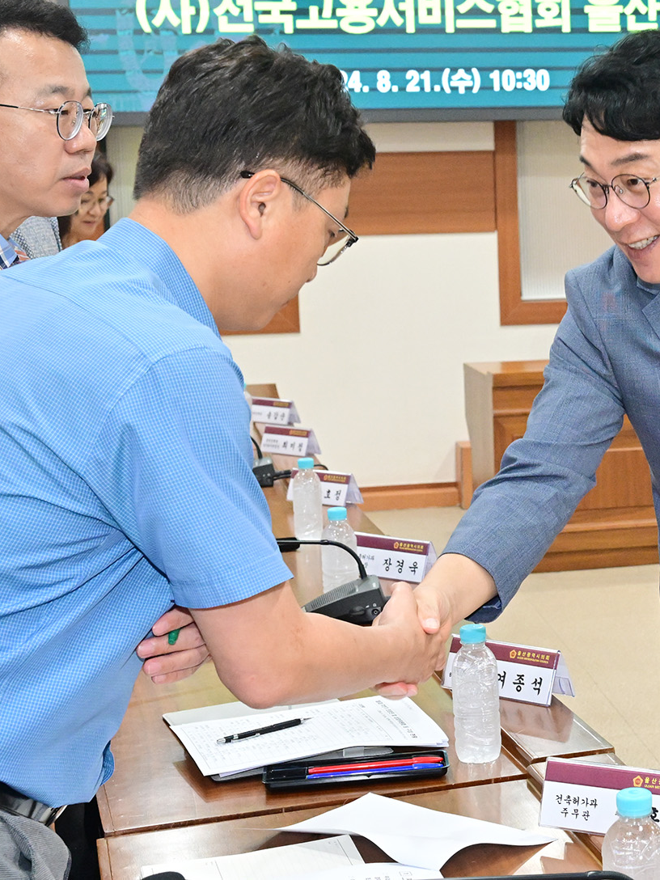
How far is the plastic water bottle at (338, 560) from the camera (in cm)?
265.2
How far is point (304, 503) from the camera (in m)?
3.08
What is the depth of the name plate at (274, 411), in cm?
410.2
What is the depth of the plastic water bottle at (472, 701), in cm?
168.8
